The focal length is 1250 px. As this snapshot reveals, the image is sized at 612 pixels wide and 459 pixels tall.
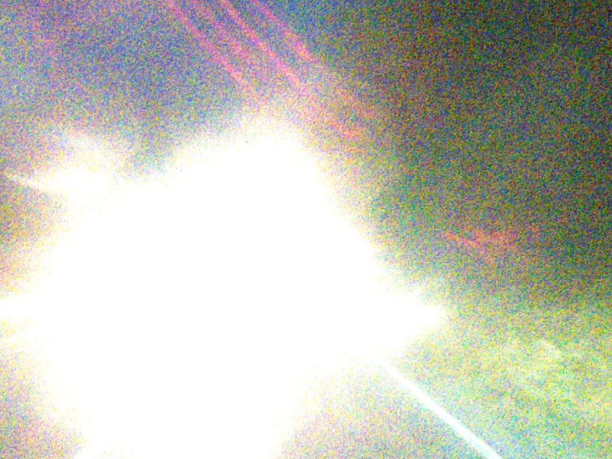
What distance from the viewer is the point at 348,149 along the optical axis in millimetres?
70650

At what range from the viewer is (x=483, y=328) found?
81.5 feet

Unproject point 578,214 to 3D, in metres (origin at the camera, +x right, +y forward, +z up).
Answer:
(5.16, 23.59, 0.28)

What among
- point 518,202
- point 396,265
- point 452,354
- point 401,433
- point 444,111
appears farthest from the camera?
point 396,265

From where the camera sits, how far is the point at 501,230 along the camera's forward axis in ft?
102

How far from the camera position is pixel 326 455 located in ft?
33.8

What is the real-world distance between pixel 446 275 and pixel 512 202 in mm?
2816

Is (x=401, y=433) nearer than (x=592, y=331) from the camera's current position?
Yes

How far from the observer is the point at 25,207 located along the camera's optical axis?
1289 inches

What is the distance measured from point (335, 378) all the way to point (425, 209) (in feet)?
84.5

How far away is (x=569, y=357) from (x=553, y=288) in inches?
211

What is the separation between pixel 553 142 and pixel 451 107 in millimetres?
12513

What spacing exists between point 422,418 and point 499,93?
18.8 meters

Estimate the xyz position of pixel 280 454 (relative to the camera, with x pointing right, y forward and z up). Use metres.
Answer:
(-0.21, 10.50, -1.81)

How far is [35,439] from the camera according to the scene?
11.1 m

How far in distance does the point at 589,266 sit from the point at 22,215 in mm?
15971

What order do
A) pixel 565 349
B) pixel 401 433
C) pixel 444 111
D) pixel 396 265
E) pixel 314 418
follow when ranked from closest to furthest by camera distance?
1. pixel 401 433
2. pixel 314 418
3. pixel 565 349
4. pixel 444 111
5. pixel 396 265

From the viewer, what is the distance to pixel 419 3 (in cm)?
2999

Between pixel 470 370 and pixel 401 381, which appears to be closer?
pixel 401 381

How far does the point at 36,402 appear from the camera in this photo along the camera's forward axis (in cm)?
1441

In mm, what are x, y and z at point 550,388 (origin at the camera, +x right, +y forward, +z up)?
(3164, 16049, -1963)

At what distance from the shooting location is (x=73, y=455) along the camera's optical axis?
1034cm

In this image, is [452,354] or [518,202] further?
[518,202]
